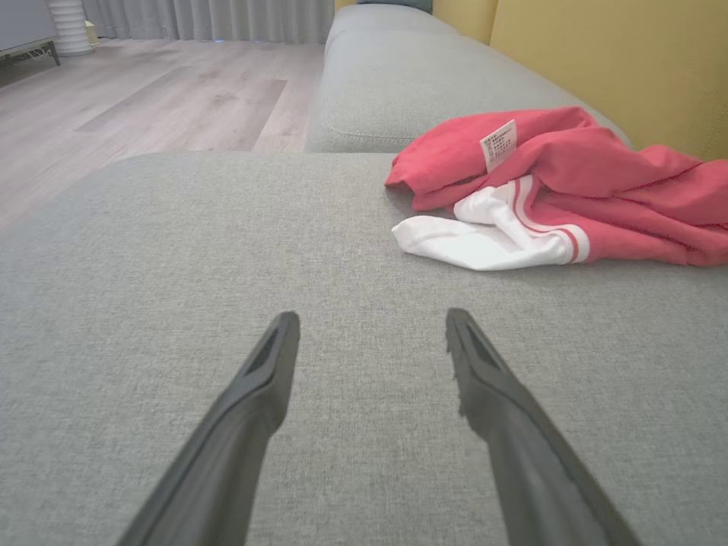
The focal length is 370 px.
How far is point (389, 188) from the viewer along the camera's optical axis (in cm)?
32.2

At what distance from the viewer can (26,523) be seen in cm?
13.1

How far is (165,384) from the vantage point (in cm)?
17.4

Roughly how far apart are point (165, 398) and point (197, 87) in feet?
7.320

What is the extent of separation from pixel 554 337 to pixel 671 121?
2.059 ft

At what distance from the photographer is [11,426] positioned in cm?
15.8

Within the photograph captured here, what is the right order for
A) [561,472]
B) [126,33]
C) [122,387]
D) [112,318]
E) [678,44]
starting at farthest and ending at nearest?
1. [126,33]
2. [678,44]
3. [112,318]
4. [122,387]
5. [561,472]

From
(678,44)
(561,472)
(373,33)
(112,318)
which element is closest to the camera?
(561,472)

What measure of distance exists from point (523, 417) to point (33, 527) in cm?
18.1

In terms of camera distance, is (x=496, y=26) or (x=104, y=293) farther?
(x=496, y=26)

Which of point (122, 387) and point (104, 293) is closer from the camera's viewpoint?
point (122, 387)

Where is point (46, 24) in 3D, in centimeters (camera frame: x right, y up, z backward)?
(-188.8, 148.3, -218.8)

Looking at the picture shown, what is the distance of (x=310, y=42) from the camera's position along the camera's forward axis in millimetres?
3186

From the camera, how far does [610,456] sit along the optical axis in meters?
0.152

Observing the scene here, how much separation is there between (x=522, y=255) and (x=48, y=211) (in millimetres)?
376

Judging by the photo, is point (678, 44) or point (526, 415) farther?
point (678, 44)

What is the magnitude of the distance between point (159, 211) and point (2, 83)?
262.7 cm

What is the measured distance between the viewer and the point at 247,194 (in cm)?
31.4

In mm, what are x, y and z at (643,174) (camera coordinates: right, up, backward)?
(179, 63, -232)

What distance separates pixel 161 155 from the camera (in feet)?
1.328

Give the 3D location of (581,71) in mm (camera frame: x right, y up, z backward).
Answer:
(488, 454, -825)

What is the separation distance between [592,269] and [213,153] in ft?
1.230

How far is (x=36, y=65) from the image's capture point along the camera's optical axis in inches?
90.58
